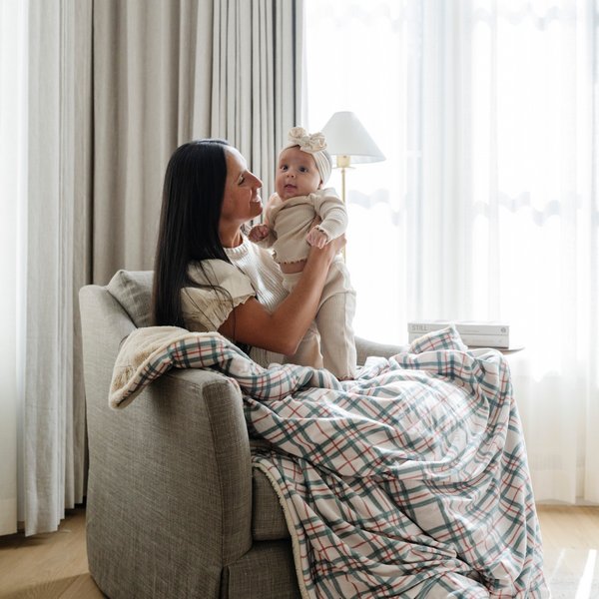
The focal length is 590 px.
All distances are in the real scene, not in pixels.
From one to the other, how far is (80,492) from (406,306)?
1451 mm

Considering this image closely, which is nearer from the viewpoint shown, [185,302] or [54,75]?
[185,302]

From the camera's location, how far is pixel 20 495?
6.22 ft

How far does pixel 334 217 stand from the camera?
1.49m

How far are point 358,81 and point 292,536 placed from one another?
6.38 ft

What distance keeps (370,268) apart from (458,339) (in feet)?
3.13

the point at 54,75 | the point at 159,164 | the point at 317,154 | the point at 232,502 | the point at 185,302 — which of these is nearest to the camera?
the point at 232,502

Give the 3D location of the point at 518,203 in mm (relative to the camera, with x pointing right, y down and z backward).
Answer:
(899, -395, -2430)

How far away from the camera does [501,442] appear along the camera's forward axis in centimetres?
134

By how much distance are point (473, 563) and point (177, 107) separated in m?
1.95

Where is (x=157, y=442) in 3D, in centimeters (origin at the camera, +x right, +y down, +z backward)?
(-29, 29, -121)

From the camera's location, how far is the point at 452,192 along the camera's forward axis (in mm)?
2469

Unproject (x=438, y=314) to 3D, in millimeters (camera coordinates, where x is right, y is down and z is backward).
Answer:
(578, 64, -2461)

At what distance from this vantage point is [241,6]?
231cm

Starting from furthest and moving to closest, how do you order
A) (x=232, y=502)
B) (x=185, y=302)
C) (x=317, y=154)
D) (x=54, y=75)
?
(x=54, y=75) → (x=317, y=154) → (x=185, y=302) → (x=232, y=502)

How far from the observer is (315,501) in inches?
42.3

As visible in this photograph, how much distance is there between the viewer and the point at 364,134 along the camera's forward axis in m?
2.09

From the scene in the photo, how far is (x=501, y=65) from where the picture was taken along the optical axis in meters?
2.42

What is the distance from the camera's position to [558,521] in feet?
7.15

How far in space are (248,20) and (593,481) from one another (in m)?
2.27

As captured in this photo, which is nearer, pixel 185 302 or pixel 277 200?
pixel 185 302

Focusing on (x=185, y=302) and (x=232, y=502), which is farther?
(x=185, y=302)

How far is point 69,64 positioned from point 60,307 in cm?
84
